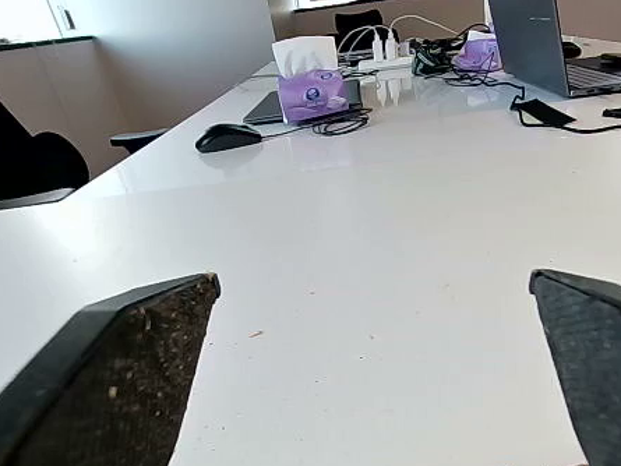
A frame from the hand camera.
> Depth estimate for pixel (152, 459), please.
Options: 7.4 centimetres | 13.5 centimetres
7.4 centimetres
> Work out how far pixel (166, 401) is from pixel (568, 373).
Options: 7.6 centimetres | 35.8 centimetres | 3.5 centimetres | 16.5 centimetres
7.6 centimetres
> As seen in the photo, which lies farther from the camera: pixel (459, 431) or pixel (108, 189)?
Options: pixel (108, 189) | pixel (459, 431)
pixel (108, 189)
